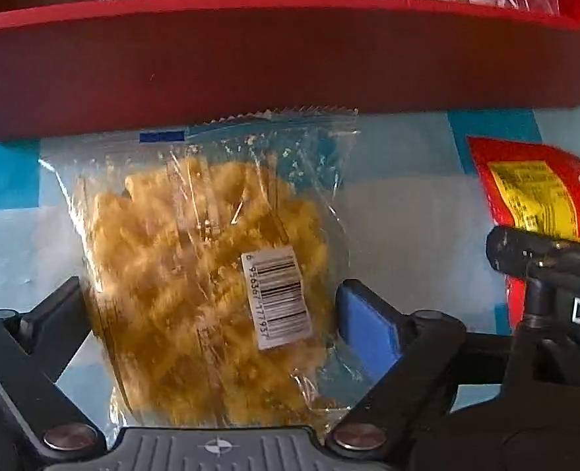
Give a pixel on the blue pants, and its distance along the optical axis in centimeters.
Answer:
I don't see any blue pants in this image.
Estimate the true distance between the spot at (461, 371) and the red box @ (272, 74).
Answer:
roughly 10.3 cm
